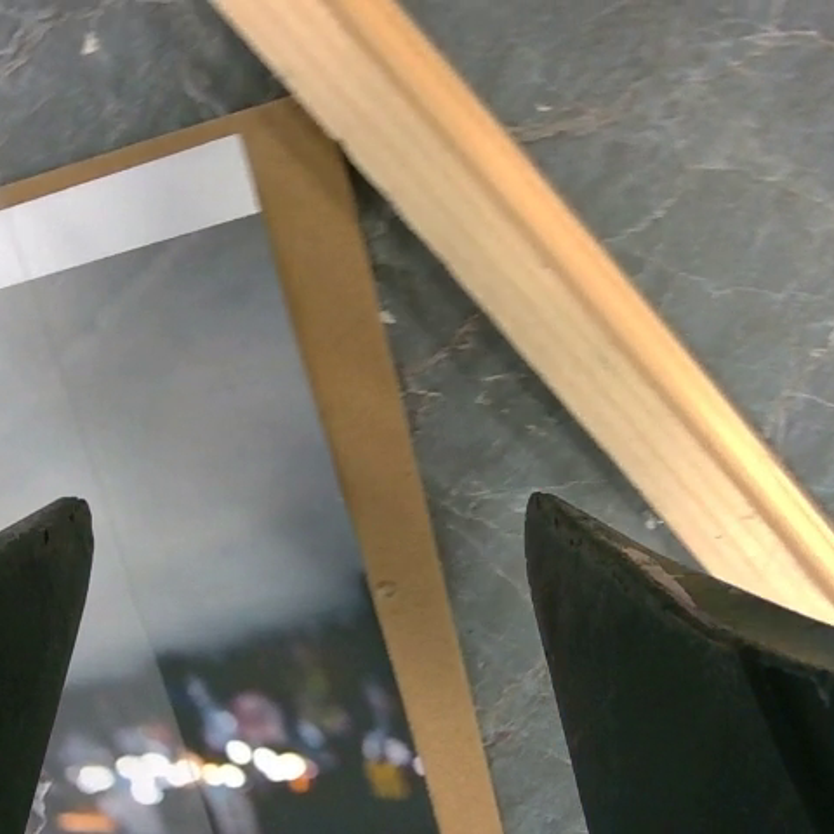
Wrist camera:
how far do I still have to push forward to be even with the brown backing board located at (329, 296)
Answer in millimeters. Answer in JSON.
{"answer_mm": 44}
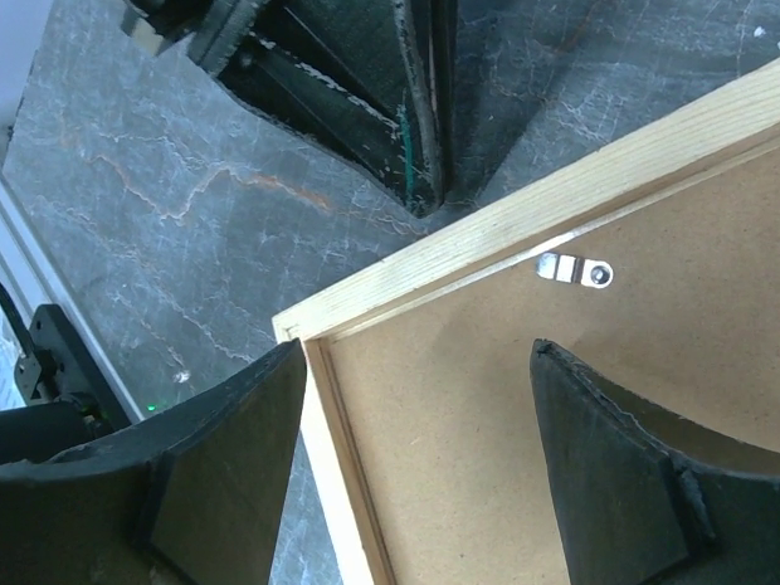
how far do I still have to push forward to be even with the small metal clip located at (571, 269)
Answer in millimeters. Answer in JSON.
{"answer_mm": 27}
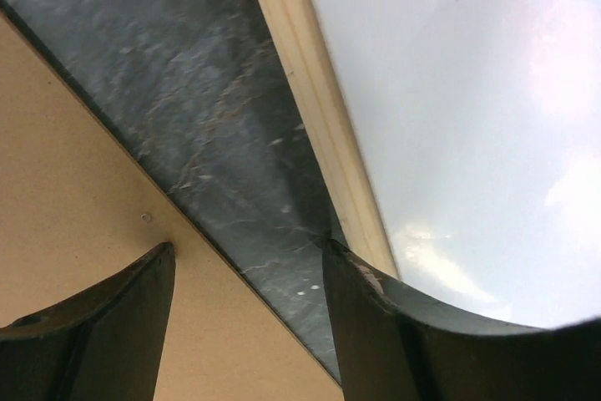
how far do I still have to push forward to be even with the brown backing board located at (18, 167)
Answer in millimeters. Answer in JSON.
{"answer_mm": 15}
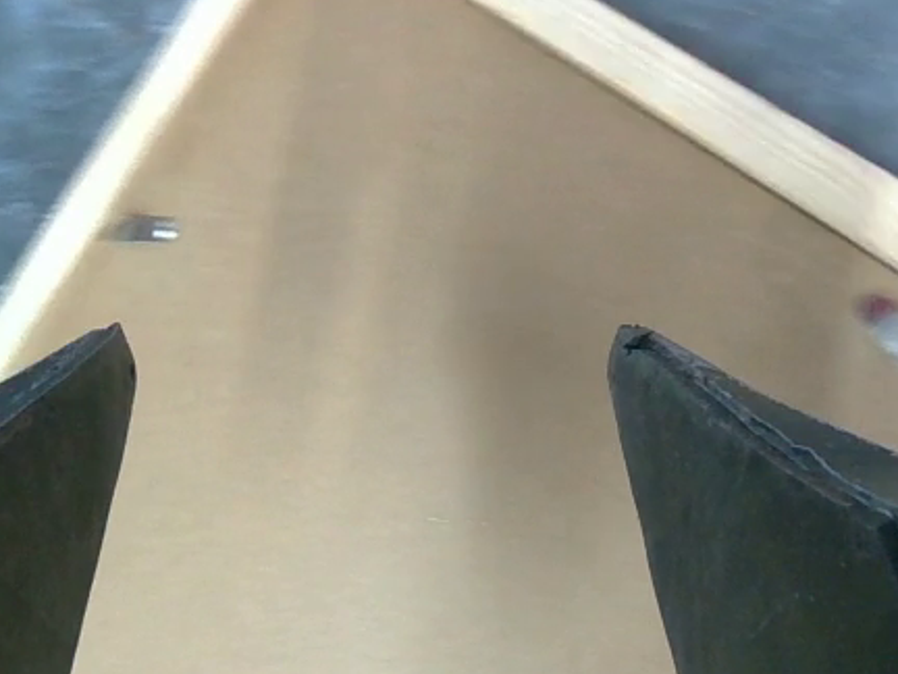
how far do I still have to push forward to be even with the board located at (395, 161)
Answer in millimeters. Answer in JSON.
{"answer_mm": 89}
